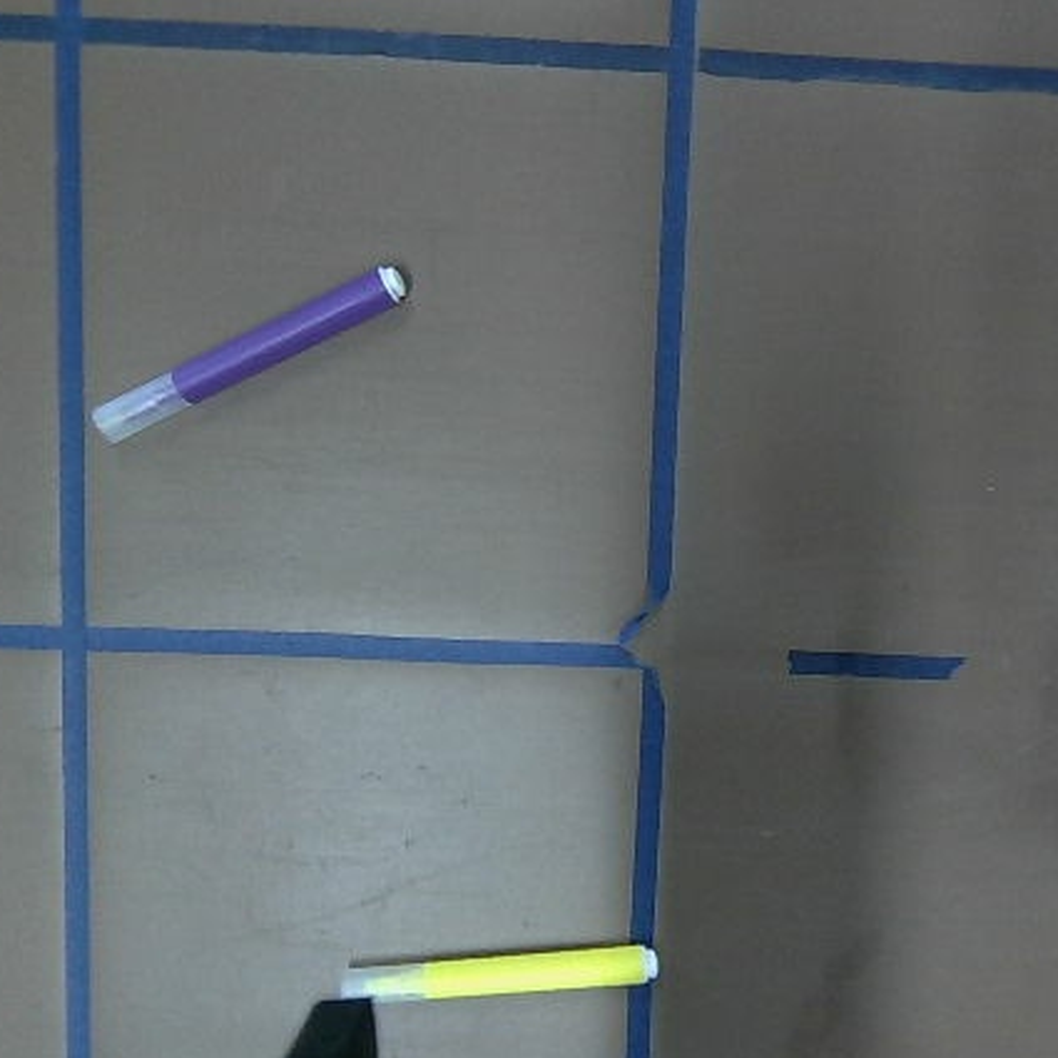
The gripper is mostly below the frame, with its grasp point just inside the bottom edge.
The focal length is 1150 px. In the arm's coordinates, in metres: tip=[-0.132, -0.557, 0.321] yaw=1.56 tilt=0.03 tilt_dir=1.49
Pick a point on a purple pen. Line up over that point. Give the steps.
Purple pen: pixel (372, 292)
Going straight down, the gripper lands at: (656, 650)
Gap right in the image ≈ -0.110 m
Gap up in the image ≈ 0.146 m
Image right, in the arm's axes = (cos(yaw), sin(yaw)) = (cos(1.56), sin(1.56)) = (0.011, 1.000)
Image up, in the arm's axes = (-sin(yaw), cos(yaw)) = (-1.000, 0.011)
Move = gap right × image right + gap up × image up = -0.110 × (0.011, 1.000) + 0.146 × (-1.000, 0.011) = (-0.147, -0.108) m
New position = tip + move = (-0.132, -0.557) + (-0.147, -0.108) = (-0.279, -0.665) m
Distance to move = √((-0.147)² + (-0.108)²) = 0.182 m
Lined up already (within 0.02 m)? 0.182 ≥ 0.02, so no
